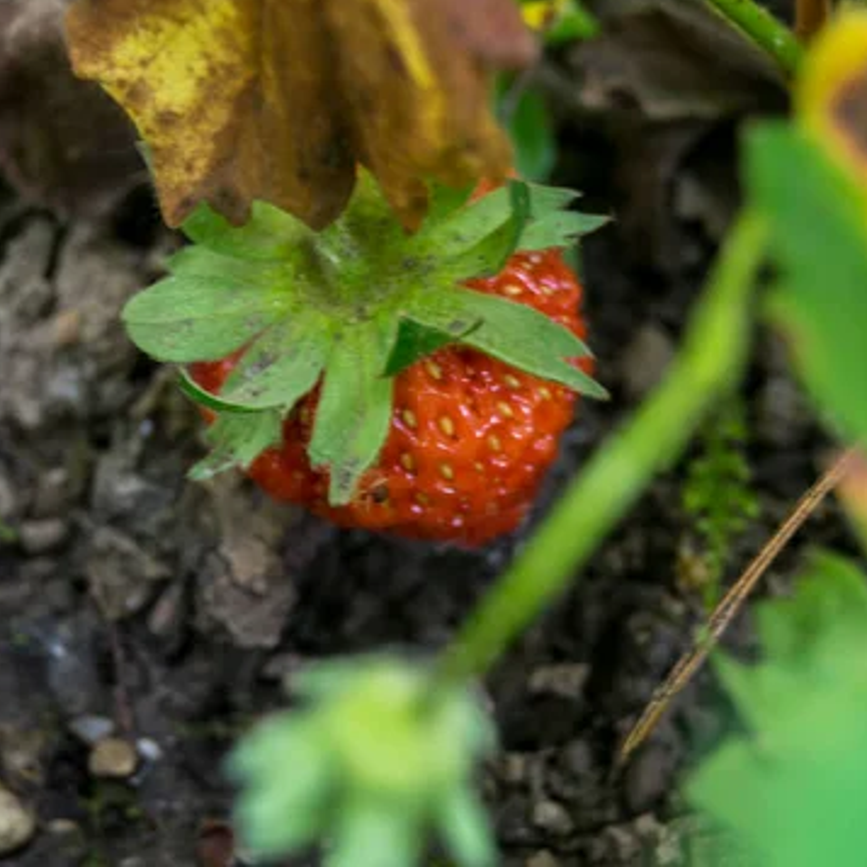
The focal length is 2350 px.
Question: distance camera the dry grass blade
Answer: around 0.171 m

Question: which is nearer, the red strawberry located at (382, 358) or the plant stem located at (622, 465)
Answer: the plant stem

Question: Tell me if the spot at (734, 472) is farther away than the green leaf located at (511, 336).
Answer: yep

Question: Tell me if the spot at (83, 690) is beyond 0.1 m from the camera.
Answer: yep

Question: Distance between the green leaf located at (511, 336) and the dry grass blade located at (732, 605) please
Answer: around 0.026 m

